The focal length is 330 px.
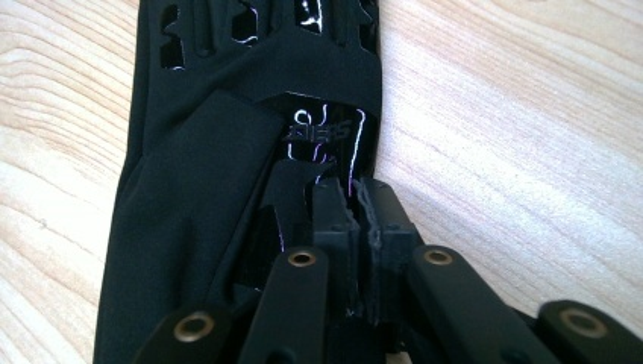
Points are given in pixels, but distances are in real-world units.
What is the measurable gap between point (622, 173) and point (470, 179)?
0.154 feet

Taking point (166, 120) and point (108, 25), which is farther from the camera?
point (108, 25)

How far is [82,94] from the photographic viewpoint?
15.0cm

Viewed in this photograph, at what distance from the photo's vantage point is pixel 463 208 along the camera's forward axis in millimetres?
112

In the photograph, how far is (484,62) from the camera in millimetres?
122

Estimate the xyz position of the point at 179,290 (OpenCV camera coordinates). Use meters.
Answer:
(-0.039, 0.030, 0.092)

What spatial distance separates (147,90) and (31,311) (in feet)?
0.325

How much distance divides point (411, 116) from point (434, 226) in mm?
41

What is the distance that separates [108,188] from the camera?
0.136 metres

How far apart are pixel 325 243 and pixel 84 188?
0.120 metres

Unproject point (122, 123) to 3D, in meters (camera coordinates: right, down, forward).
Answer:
(-0.086, -0.025, 0.143)

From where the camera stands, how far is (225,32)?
113 millimetres

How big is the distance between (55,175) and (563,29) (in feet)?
0.696

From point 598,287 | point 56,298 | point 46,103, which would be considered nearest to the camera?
point 598,287

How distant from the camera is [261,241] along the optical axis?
93mm

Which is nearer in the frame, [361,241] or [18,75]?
[361,241]

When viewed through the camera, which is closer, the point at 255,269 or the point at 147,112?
the point at 255,269

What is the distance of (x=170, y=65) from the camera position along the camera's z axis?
12.9cm

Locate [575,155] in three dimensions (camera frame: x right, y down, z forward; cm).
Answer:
(8.6, -0.9, 11.0)

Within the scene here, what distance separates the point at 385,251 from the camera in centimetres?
7.3

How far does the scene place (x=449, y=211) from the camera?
0.112 m

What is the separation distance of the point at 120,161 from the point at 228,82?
0.067 meters

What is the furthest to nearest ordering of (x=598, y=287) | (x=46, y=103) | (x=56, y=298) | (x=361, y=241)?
(x=46, y=103), (x=56, y=298), (x=598, y=287), (x=361, y=241)
